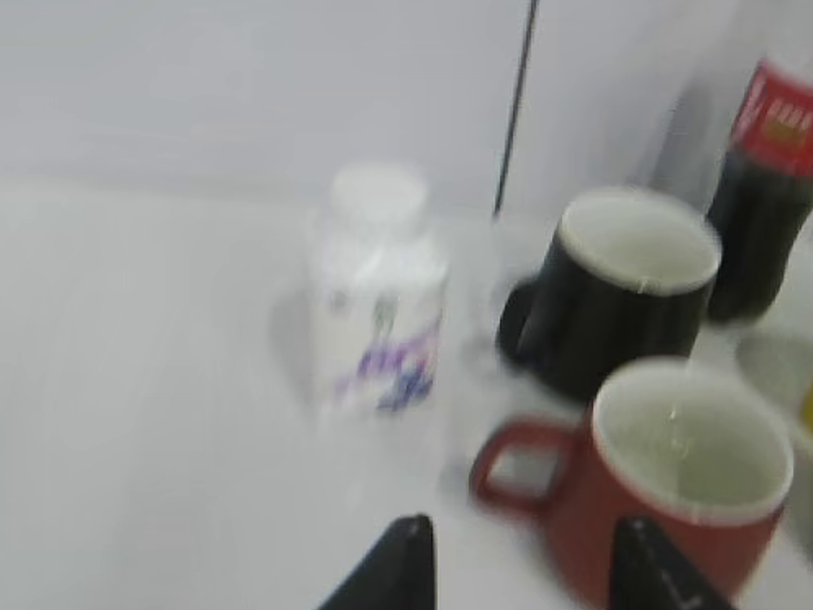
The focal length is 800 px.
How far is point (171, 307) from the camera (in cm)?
42.1
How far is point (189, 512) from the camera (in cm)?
33.6
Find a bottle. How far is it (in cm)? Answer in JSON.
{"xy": [812, 94], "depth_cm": 38.7}
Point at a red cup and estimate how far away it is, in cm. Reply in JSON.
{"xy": [677, 446], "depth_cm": 35.0}
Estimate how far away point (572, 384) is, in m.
0.404
